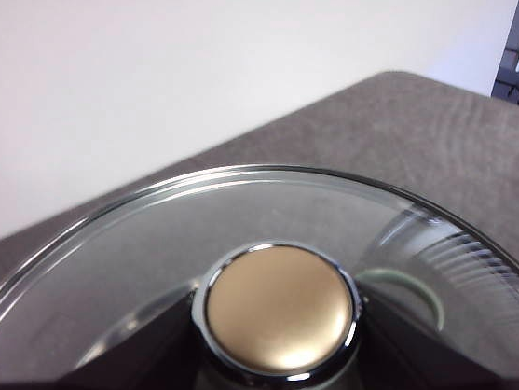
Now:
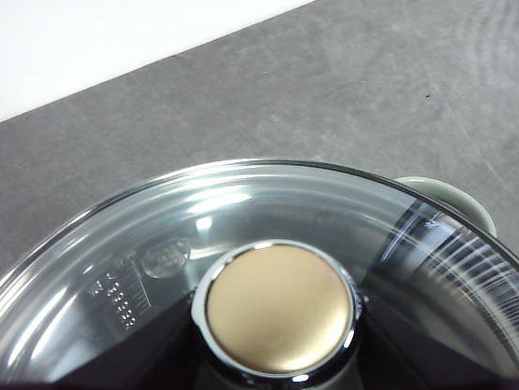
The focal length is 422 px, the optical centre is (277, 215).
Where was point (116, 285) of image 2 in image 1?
hidden
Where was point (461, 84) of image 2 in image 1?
[434, 175]
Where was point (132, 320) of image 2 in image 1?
hidden
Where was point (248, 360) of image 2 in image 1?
moved
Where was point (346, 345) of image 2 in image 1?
moved
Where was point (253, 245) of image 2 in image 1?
moved
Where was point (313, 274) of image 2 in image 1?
moved
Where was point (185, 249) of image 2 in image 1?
hidden
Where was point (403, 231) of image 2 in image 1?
hidden
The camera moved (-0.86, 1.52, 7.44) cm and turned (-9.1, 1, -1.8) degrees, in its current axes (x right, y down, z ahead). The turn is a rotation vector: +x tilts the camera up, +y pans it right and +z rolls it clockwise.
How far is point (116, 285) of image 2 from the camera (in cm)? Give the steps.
Match in image 1: hidden, so can't triangulate
Estimated depth: about 16.0 cm
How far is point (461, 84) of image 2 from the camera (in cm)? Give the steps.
Match in image 1: (434, 175)
Lens distortion: small
Without the rotation = (434, 175) rotated by (9.1, -1, 1.8) degrees = (432, 111)
Shift in x = 432 - 461 = -29 px
Pixels from centre = 432 - 277 = 155 px
Depth = (focal length * move right - pixels from centre * move ahead) / shift = (422 * (-0.86) - 155 * 7.44) / (-29) = (-362.92 - 1153.2) / (-29) = -1516.12 / (-29) = 52.3 cm
